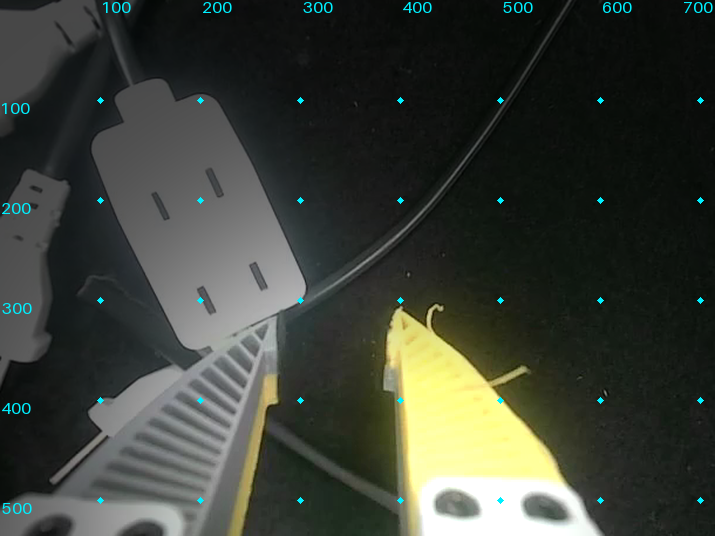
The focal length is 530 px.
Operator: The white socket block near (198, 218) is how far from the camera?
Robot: roughly 10.8cm
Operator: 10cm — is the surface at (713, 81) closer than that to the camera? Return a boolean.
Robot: false
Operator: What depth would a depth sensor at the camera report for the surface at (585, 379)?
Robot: roughly 15.7cm
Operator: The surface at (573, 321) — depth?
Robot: roughly 15.5cm
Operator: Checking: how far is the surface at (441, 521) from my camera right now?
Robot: roughly 6.9cm
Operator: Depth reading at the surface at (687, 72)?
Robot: roughly 16.0cm
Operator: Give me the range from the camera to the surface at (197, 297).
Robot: roughly 10.9cm
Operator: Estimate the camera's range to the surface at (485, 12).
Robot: roughly 14.3cm
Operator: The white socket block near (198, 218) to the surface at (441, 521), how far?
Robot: roughly 7.2cm
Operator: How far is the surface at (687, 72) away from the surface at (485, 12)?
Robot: roughly 6.6cm
